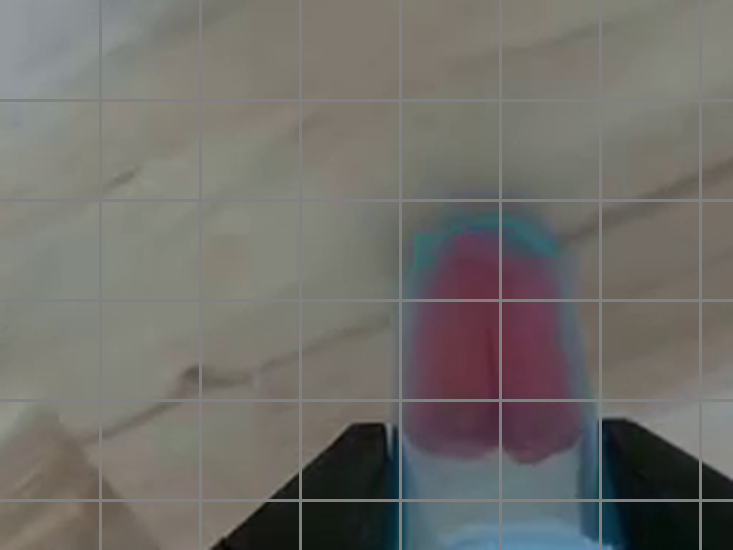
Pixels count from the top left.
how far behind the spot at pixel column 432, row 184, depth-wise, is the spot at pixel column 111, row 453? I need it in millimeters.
Around 25 mm deeper.
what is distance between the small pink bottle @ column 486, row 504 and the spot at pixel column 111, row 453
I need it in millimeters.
Close to 77 mm.
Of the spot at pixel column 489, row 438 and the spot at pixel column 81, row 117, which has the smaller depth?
Should be the spot at pixel column 489, row 438.
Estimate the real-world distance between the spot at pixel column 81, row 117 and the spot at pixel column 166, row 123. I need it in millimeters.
Roughly 11 mm.
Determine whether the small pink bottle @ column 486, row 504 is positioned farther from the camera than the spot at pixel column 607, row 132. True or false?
False
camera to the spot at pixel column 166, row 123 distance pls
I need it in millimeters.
121 mm or so.
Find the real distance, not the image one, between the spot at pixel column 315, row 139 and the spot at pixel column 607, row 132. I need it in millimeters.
The distance is about 36 mm.
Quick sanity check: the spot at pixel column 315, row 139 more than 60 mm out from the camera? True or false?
True
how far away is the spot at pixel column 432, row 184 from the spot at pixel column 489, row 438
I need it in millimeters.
Roughly 38 mm in a straight line.
